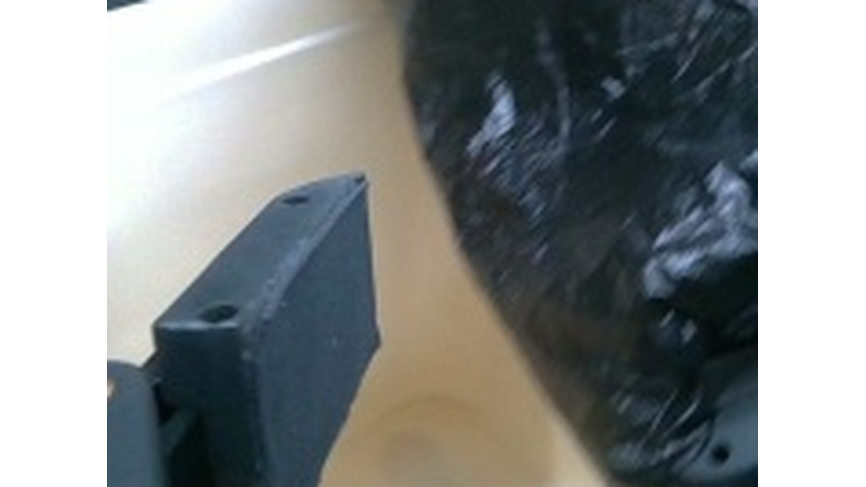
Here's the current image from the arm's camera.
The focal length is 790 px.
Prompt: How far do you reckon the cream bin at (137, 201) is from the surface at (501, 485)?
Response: 22.2 cm

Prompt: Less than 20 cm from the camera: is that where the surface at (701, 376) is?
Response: Yes

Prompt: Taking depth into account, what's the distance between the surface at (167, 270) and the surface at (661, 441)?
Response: 13.5 cm

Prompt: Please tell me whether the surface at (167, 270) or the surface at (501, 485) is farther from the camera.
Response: The surface at (501, 485)

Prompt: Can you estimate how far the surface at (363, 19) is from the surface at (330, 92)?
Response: 2.1 cm

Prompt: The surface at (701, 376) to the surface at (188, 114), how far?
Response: 13.6 cm

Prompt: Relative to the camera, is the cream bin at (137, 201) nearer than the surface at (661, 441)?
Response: No

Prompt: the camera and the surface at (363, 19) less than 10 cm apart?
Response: No

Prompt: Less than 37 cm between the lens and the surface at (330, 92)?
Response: Yes

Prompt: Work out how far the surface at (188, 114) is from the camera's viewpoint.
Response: 19.4 cm

